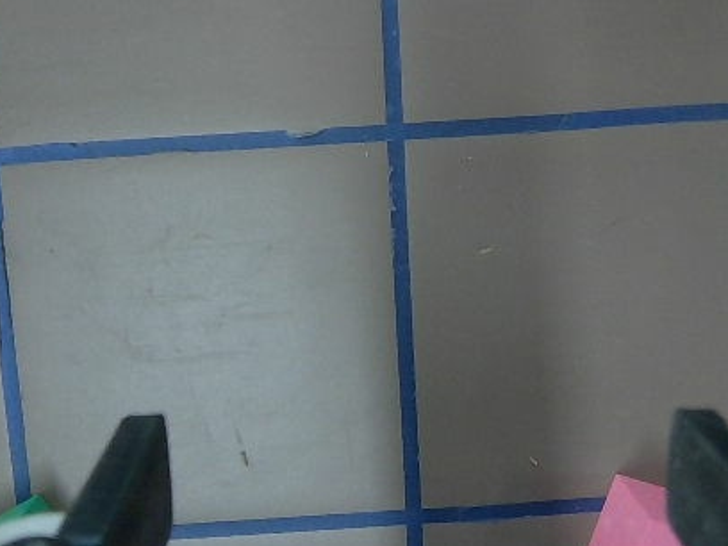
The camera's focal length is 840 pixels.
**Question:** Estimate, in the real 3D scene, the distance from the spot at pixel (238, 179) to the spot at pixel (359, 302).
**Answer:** 10.2 cm.

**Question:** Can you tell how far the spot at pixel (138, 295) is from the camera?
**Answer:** 49.3 cm.

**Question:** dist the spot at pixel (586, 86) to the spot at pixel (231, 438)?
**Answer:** 29.6 cm.

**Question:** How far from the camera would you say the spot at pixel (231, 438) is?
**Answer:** 50.9 cm.

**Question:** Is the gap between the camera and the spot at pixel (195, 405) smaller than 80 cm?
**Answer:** Yes.

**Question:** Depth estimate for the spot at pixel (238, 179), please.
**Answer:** 48.3 cm.

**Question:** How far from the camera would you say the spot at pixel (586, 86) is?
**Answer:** 47.8 cm.

